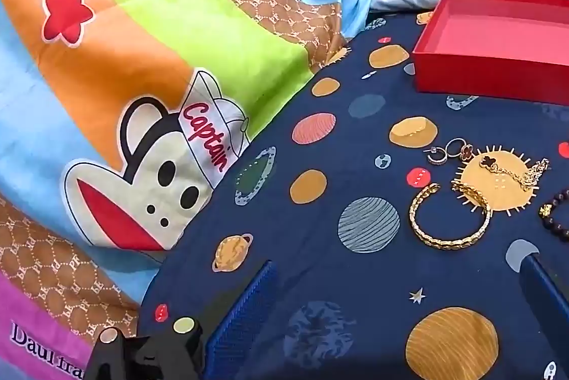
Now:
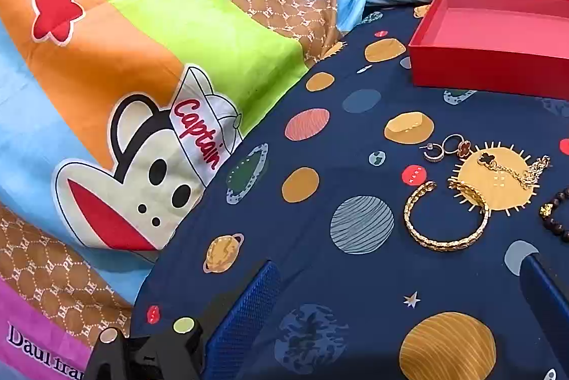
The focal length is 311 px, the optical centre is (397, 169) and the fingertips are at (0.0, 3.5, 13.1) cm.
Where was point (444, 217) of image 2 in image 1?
[447, 217]
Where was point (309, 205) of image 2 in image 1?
[317, 206]
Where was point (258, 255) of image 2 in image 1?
[263, 256]
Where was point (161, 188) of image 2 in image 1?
[170, 189]
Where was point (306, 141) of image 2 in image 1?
[313, 144]
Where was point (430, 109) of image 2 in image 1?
[433, 114]
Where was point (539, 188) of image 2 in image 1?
[539, 190]
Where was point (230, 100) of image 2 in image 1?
[238, 104]
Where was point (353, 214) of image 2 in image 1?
[360, 214]
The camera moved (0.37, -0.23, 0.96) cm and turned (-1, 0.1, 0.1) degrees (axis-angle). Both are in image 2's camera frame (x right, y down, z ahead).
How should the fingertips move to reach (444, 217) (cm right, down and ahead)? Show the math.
Match in image 1: (447, 217)
Lens distortion: small
Corrected for the turn = (447, 217) rotated by (1, -0.1, -0.1) degrees = (446, 211)
Disparity in y = 211 − 217 = -6 px, too small to triangulate
Depth ≈ 21.9 cm
Right of the camera = (x − centre x) × depth ÷ focal length = (444 − 397) × 21.9 ÷ 311 = 3.3 cm
Down from the camera = (y − centre y) × depth ÷ focal length = (217 − 169) × 21.9 ÷ 311 = 3.4 cm
Offset = (right, down, depth) − fingertips = (3.3, 3.4, 21.9) − (0.0, 3.5, 13.1) = (3.3, -0.1, 8.8) cm
Would the fingertips close on that exact spot? no
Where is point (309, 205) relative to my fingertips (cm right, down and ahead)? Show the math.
Match in image 1: (317, 206)
Lens distortion: small
Corrected for the turn = (317, 206) rotated by (1, -0.1, -0.1) degrees = (317, 201)
Disparity in x = 317 − 309 = 8 px, too small to triangulate
Depth ≈ 24.1 cm
Right of the camera ≈ -7.0 cm
Down from the camera ≈ 2.9 cm
Offset = (right, down, depth) − fingertips = (-7.0, 2.9, 24.1) − (0.0, 3.5, 13.1) = (-7.0, -0.6, 11.0) cm
Would the fingertips close on that exact spot? no
